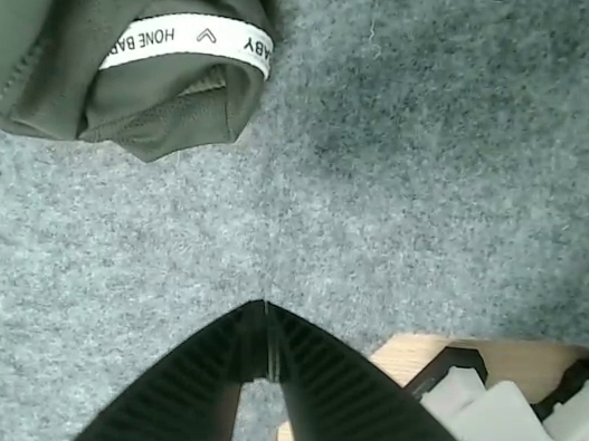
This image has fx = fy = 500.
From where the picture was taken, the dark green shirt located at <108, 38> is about 5.6 inches away.
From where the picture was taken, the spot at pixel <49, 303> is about 7.6 inches away.
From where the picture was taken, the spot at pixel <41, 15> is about 4.8 inches away.
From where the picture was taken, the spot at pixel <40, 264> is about 7.3 inches away.
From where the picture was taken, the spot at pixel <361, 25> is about 6.1 inches away.
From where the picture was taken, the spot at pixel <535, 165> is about 6.7 inches away.
